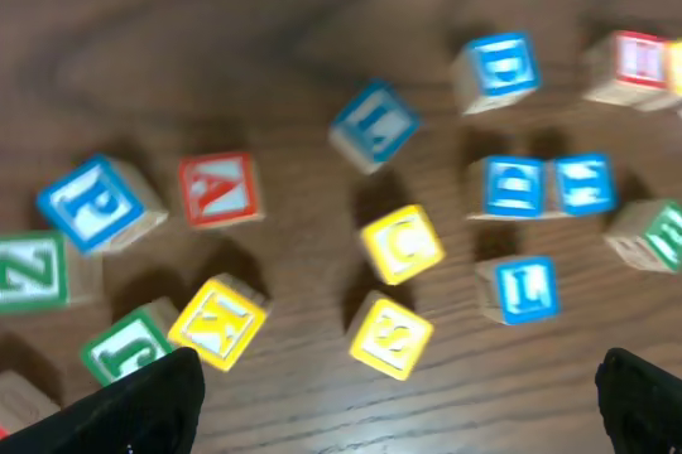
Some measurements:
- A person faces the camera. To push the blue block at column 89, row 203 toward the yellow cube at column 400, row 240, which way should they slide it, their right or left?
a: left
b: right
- a
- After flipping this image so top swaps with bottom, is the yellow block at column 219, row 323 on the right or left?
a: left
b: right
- a
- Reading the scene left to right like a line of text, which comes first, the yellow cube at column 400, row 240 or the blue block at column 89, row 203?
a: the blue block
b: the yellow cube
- a
